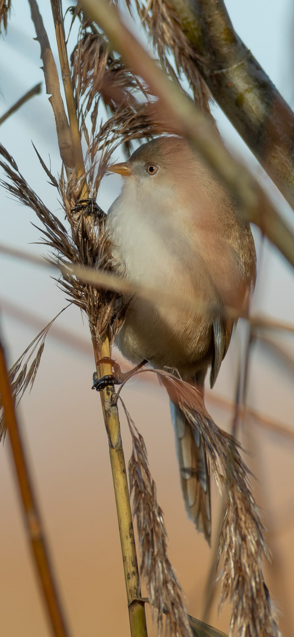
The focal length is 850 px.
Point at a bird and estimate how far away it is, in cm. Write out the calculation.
Location: (187, 265)
Edges: (171, 135), (207, 539)
Size in the image = √((207 - 171)² + (539 - 135)²) = 406 px
Actual size ≈ 13.7 cm
Depth = focal length · actual size / size in the image = 850 · 13.7 / 406 = 28.7 cm
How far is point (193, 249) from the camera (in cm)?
27.2
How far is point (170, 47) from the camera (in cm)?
22.3
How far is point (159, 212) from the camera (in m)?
0.28
